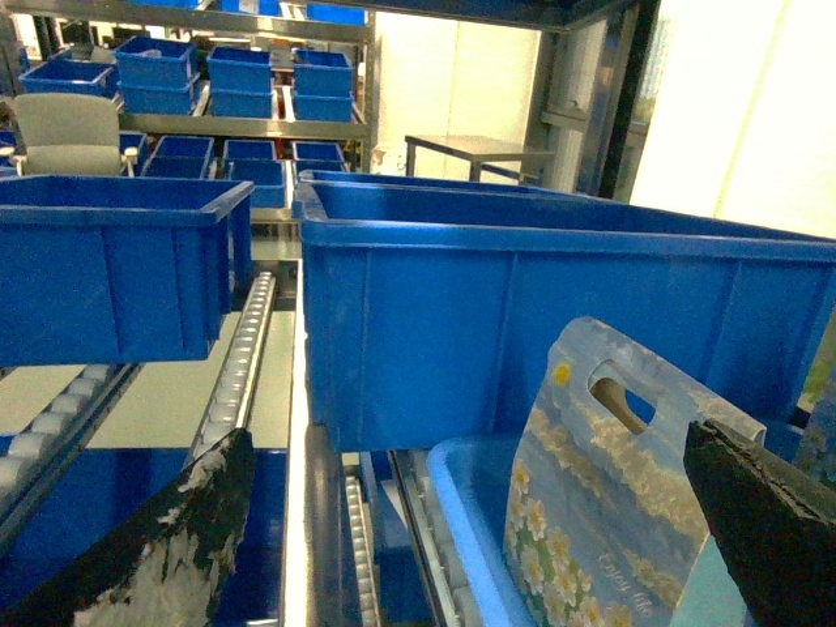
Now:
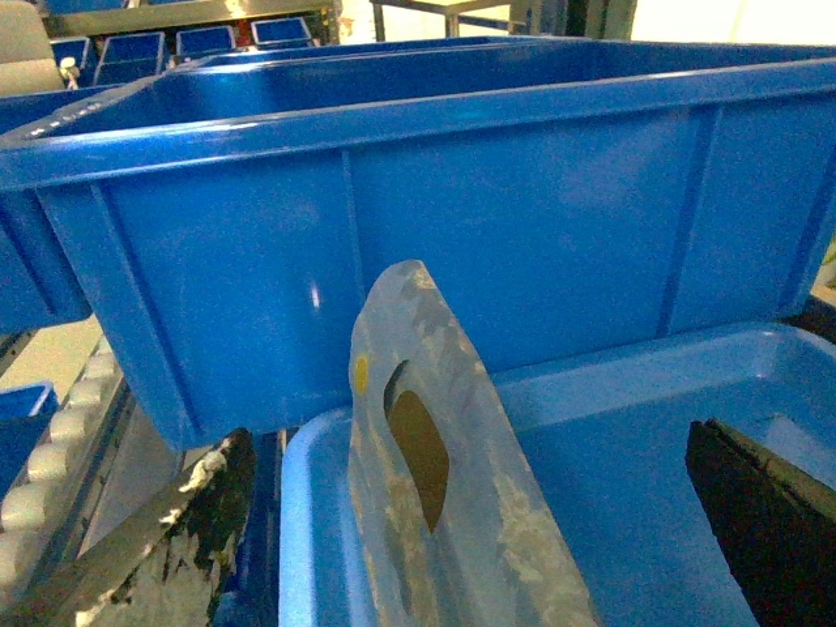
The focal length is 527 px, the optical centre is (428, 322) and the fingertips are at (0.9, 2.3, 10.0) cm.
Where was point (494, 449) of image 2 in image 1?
[687, 386]
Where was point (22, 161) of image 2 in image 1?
[338, 230]
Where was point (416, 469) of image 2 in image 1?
[616, 413]
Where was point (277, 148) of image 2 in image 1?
[482, 246]
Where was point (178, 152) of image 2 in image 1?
[426, 239]
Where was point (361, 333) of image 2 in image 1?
[558, 352]
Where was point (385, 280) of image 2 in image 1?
[575, 324]
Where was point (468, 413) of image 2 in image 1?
[660, 375]
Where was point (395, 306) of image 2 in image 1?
[588, 336]
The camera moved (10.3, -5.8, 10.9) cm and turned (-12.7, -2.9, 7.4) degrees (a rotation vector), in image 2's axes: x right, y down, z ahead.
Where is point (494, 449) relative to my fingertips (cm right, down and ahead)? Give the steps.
Match in image 1: (687, 386)
Lens distortion: small
Without the rotation = (687, 386) rotated by (12.7, 2.9, -7.4) degrees = (721, 232)
Parallax in x = 721 - 494 = 227 px
Pixels from centre = 721 - 428 = 293 px
Depth = (focal length × move right - pixels from centre × move ahead) / parallax = (527 × 10.3 - 293 × 10.9) / 227 = (5428.1 - 3193.7) / 227 = 2234.4 / 227 = 9.8 cm
Right of the camera = (x - centre x) × depth / focal length = (494 - 428) × 9.8 / 527 = 1.2 cm
Down from the camera = (y - centre y) × depth / focal length = (449 - 322) × 9.8 / 527 = 2.4 cm
From the fingertips = (right, down, depth) - fingertips = (1.2, 2.4, 9.8) - (0.9, 2.3, 10.0) = (0.3, 0.1, -0.2) cm
Would closing now pinch that exact spot? yes
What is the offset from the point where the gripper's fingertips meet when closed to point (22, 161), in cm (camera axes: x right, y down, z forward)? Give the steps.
Match in image 1: (338, 230)
Lens distortion: small
Without the rotation = (338, 230) rotated by (12.7, 2.9, -7.4) degrees = (341, 116)
Parallax in x = 341 - 22 = 319 px
Pixels from centre = 341 - 428 = -87 px
Depth = (focal length × move right - pixels from centre × move ahead) / parallax = (527 × 10.3 - (-87) × 10.9) / 319 = (5428.1 - (-948.3)) / 319 = 6376.4 / 319 = 20.0 cm
Right of the camera = (x - centre x) × depth / focal length = (22 - 428) × 20.0 / 527 = -15.4 cm
Down from the camera = (y - centre y) × depth / focal length = (161 - 322) × 20.0 / 527 = -6.1 cm
From the fingertips = (right, down, depth) - fingertips = (-15.4, -6.1, 20.0) - (0.9, 2.3, 10.0) = (-16.3, -8.4, 10.0) cm
Would closing now pinch that exact spot? no
